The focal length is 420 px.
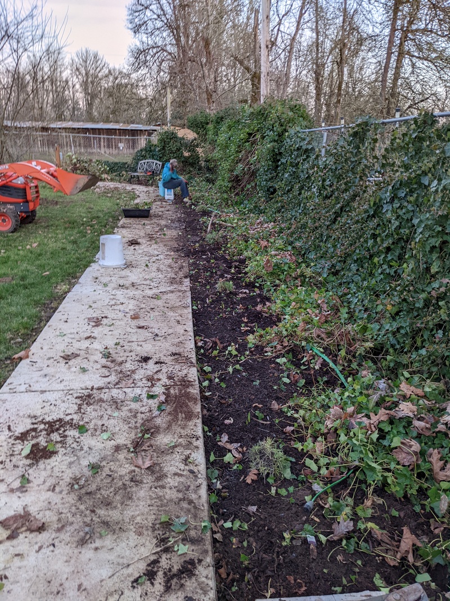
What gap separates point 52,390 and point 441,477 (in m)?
2.76

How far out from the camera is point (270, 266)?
19.0ft

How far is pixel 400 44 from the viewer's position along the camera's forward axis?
13.8 metres

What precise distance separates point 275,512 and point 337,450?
66 centimetres

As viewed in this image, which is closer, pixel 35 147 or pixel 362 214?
pixel 362 214

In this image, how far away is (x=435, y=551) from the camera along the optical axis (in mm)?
2074

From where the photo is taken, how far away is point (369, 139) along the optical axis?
4477 mm

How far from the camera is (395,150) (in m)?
3.76

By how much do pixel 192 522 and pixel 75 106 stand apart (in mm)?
36265

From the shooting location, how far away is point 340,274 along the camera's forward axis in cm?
483

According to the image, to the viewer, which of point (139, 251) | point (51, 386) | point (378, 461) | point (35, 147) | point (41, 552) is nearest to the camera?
point (41, 552)

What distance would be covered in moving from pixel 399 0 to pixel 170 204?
9.76 meters

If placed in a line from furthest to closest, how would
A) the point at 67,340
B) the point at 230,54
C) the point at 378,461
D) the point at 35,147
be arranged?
the point at 230,54 → the point at 35,147 → the point at 67,340 → the point at 378,461

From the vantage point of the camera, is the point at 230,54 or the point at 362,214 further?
the point at 230,54

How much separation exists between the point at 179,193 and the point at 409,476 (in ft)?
43.1

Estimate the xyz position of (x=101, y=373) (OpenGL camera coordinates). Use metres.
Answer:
(-1.05, -0.62, -3.60)

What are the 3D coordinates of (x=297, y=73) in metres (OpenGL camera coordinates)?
(3.33, 10.45, -19.55)

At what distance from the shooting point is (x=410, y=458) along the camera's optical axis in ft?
8.34

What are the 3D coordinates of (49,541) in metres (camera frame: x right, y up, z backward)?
(-0.87, -1.19, -2.09)

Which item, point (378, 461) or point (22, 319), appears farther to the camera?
point (22, 319)

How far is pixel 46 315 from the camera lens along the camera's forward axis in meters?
4.86

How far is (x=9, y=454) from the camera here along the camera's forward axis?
2.65m

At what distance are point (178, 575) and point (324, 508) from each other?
922 millimetres
